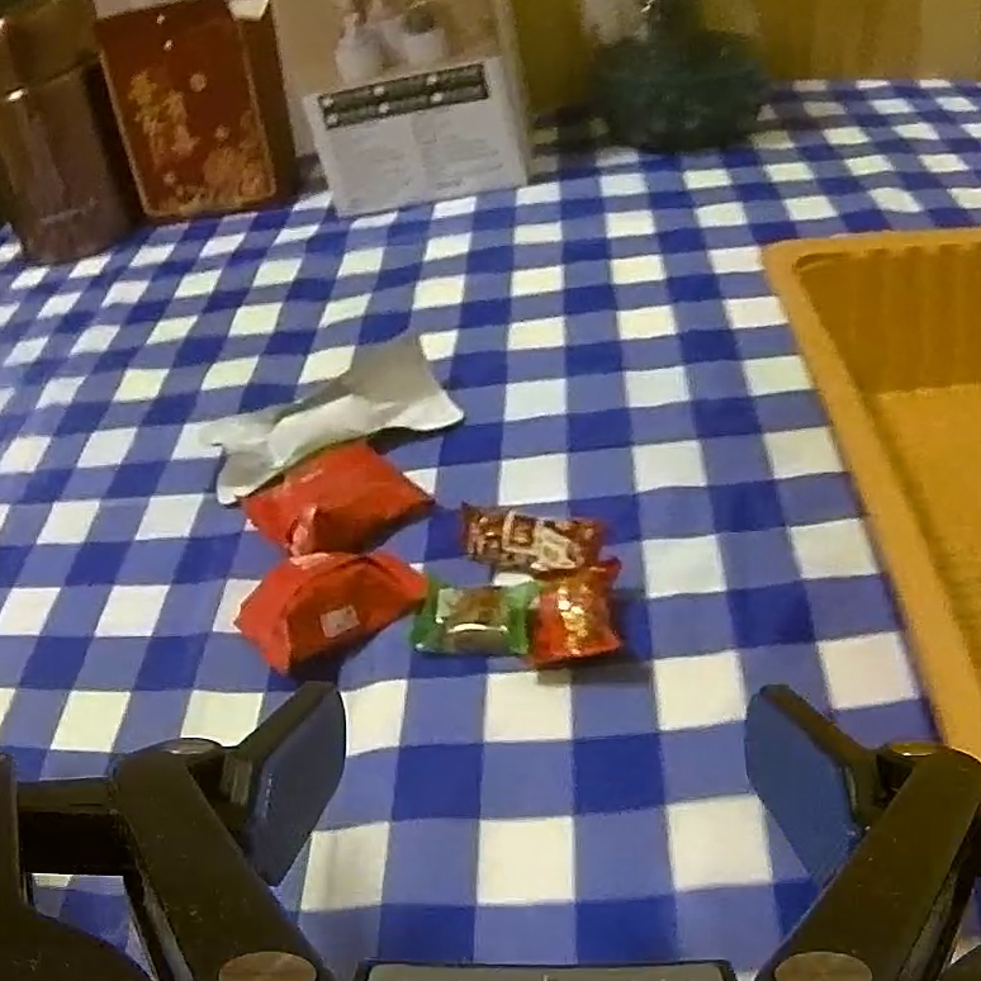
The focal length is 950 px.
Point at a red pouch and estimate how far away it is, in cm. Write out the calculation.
Position in the image: (339, 498)
Opposite edges: (274, 539), (393, 466)
Size in pixels = √((393 − 274)² + (539 − 466)²) = 140 px
Real size ≈ 5.5 cm
Depth = focal length × real size / size in pixels = 950 × 5.5 / 140 = 37.3 cm
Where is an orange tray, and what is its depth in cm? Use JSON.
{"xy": [958, 356], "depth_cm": 38.3}
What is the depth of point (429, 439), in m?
0.41
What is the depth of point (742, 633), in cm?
30.8
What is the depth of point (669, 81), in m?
0.58
